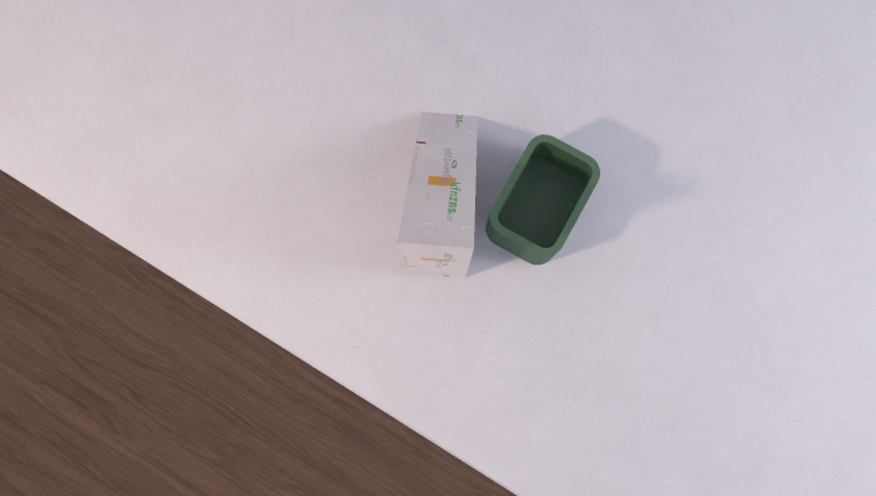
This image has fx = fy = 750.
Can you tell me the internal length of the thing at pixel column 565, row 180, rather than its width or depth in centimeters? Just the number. 7
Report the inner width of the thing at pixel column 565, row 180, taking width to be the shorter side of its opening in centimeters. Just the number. 5
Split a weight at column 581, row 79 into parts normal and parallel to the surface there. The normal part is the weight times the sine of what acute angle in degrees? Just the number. 90
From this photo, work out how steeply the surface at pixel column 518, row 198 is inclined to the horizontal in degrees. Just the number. 0
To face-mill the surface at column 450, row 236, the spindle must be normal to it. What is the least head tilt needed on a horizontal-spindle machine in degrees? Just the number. 42
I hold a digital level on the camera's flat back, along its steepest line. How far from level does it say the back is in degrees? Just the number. 9
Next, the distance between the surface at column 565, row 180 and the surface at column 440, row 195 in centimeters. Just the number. 15
